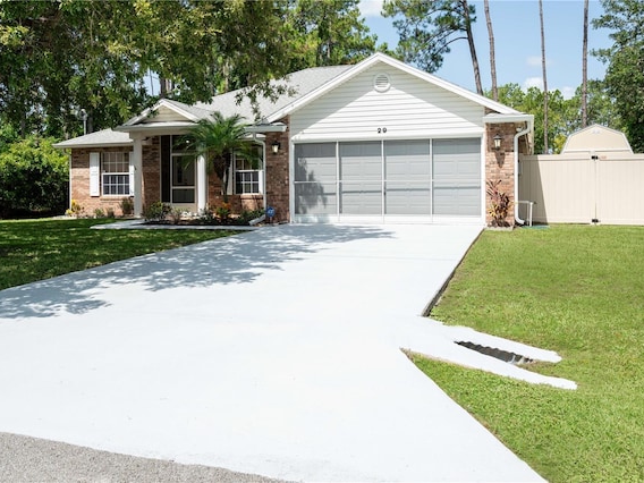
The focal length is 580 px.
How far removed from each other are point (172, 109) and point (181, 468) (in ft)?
55.3

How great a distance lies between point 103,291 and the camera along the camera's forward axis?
7.33m

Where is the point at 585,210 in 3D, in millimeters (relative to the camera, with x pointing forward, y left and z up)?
(16516, -7467, 883)

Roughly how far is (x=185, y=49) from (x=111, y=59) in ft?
6.32

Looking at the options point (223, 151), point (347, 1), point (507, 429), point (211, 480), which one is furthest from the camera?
point (347, 1)

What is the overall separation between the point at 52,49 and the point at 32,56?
1.17m

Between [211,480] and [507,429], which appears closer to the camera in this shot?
[211,480]

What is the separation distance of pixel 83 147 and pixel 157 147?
388 cm

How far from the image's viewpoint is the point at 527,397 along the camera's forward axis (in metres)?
3.83

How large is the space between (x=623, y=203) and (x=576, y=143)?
670 cm

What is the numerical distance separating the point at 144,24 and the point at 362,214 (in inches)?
365

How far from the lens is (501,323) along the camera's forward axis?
5.77 m

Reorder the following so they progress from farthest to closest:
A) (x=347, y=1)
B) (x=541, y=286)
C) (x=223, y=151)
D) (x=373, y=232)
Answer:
(x=347, y=1), (x=223, y=151), (x=373, y=232), (x=541, y=286)

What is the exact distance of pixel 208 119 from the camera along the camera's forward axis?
694 inches

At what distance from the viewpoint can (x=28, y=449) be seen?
3.19 metres

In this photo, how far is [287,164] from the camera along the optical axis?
676 inches

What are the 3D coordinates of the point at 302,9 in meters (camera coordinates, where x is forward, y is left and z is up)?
(33.19, 1.13, 13.19)

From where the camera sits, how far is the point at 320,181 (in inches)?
672

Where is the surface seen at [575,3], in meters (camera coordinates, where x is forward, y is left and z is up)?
(30.90, -13.43, 12.59)

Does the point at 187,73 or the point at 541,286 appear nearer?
the point at 541,286

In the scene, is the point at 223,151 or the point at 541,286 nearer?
the point at 541,286

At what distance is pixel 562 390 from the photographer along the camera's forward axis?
13.1 feet

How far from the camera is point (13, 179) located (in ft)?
74.9
